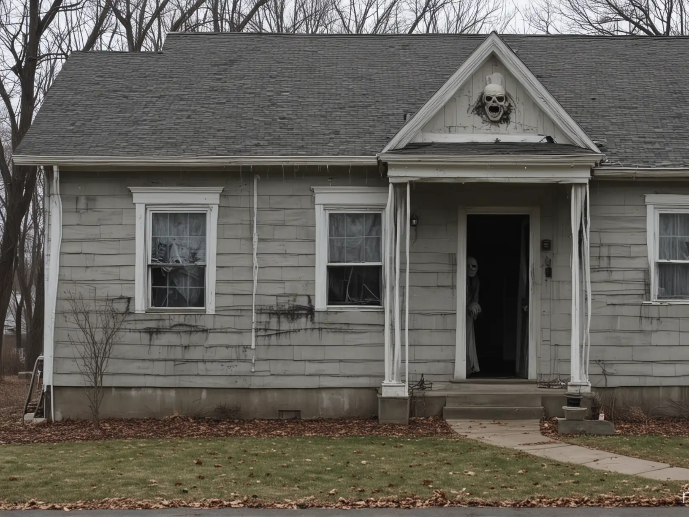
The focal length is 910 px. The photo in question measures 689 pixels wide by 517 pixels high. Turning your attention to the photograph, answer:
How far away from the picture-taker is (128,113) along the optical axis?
14575mm

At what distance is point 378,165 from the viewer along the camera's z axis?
42.6 ft

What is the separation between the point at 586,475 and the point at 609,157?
6.05 meters

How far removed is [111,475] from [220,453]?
152cm

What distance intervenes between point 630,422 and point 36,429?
27.0 feet

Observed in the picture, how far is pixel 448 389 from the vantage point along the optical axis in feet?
43.2

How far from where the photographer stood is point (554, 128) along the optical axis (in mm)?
12918

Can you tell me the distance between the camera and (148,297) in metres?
13.5

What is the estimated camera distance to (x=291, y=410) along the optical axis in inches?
525

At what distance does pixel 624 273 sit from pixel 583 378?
5.98ft

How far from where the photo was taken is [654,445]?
413 inches

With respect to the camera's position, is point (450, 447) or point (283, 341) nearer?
point (450, 447)

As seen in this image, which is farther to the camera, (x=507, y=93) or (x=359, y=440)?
(x=507, y=93)

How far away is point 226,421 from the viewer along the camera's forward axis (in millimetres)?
13110

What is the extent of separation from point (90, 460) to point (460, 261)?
242 inches

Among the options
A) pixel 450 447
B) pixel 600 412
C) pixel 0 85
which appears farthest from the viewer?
pixel 0 85

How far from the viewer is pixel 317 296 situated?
525 inches

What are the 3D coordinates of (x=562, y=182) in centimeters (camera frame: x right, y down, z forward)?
(300, -105, 1237)

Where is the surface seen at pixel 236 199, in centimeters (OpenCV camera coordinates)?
(-159, -87, 1352)

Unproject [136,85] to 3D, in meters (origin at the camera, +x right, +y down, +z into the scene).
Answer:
(-3.49, -2.91, 15.50)

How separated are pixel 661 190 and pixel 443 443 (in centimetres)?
546

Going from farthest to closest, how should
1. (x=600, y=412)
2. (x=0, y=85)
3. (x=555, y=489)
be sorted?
(x=0, y=85) → (x=600, y=412) → (x=555, y=489)
